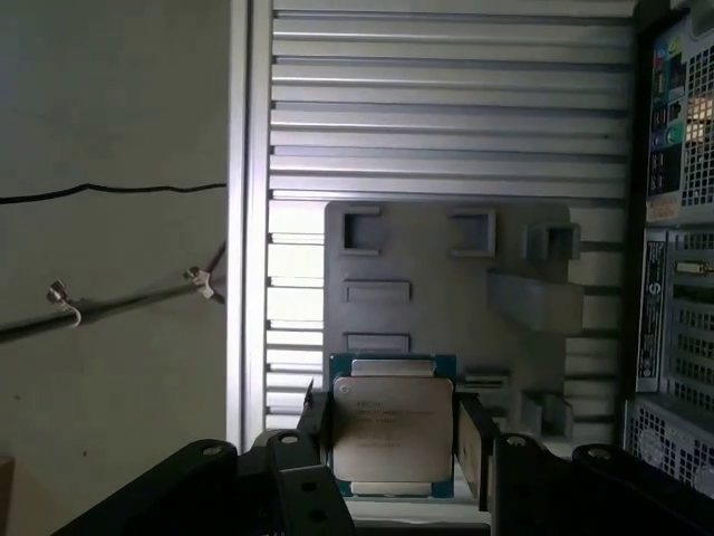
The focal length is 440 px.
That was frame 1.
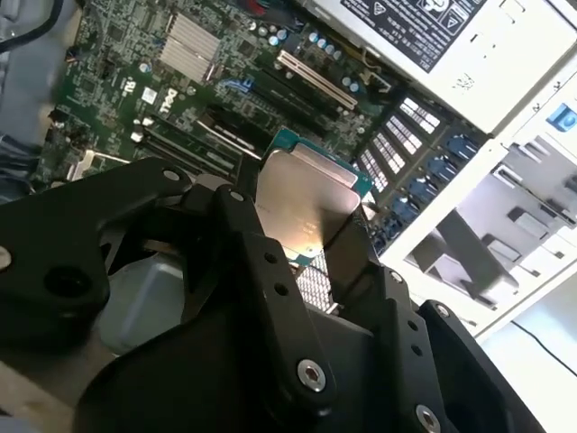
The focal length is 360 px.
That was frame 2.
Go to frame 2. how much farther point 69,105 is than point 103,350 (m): 0.291
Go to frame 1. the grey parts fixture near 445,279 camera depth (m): 0.392
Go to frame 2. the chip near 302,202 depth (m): 0.145
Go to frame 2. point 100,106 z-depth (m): 0.355
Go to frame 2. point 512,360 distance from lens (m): 0.637
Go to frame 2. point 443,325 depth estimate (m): 0.106
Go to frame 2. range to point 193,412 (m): 0.056
